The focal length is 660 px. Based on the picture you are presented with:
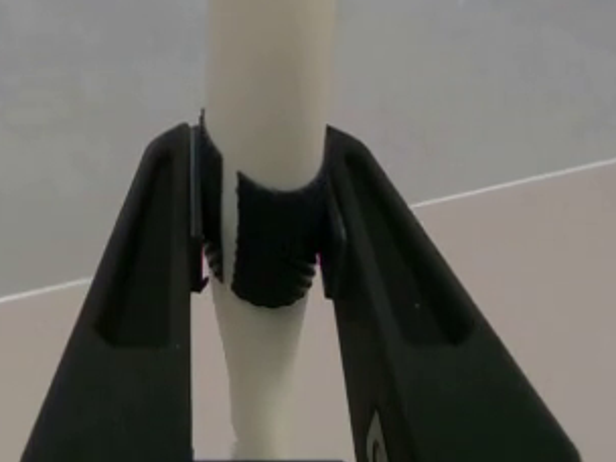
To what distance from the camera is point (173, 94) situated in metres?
0.56

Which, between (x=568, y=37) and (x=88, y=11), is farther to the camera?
(x=568, y=37)

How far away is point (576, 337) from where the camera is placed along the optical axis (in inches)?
24.41

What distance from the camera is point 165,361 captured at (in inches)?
2.87

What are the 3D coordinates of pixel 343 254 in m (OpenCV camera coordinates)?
(0.004, 0.003, 0.093)

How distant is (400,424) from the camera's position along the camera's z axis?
7.0 centimetres

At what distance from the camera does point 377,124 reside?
0.68 m

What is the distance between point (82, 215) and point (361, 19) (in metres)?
0.31

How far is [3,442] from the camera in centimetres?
49.4

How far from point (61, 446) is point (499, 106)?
0.72 meters

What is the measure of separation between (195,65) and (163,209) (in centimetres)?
48.3

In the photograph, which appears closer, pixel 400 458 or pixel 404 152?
pixel 400 458

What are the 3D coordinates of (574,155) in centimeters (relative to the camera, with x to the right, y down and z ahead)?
(30.6, -9.0, 82.5)

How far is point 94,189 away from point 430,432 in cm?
55.7

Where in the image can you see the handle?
(272, 41)

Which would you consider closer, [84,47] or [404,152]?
[84,47]

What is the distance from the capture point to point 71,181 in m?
0.57

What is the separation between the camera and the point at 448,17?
63.4 centimetres
